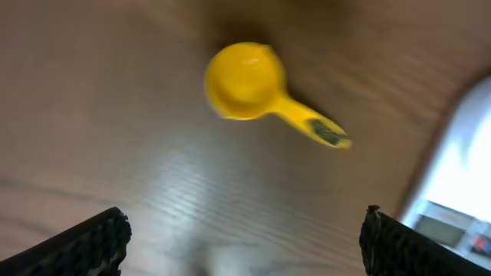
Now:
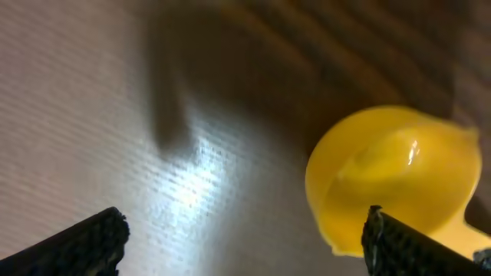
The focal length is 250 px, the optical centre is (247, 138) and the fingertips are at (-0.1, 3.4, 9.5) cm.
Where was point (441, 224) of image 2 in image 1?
[272, 101]
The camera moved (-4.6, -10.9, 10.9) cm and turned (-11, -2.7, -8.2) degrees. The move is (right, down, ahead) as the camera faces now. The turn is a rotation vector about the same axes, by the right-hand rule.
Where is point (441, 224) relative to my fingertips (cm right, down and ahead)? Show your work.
In image 1: (272, 101)
Lens distortion: small
With the camera's turn undone = (272, 101) rotated by (11, 2.7, 8.2) degrees = (294, 55)
Parallax in y = 55 - 224 = -169 px
Pixels from centre = 55 - 138 = -83 px
Depth = (focal length · move down - pixels from centre · move ahead) / parallax = (250 · (-10.9) - (-83) · 10.9) / (-169) = (-2725 - (-904.7)) / (-169) = -1820.3 / (-169) = 10.8 cm
Right of the camera = (x - centre x) · depth / focal length = (441 - 247) · 10.8 / 250 = 8.4 cm
Down from the camera = (y - centre y) · depth / focal length = (224 - 138) · 10.8 / 250 = 3.7 cm
From the fingertips = (right, down, depth) - fingertips = (8.4, 3.7, 10.8) - (-0.1, 3.4, 9.5) = (8.5, 0.3, 1.3) cm
Would the fingertips close on that exact spot? no
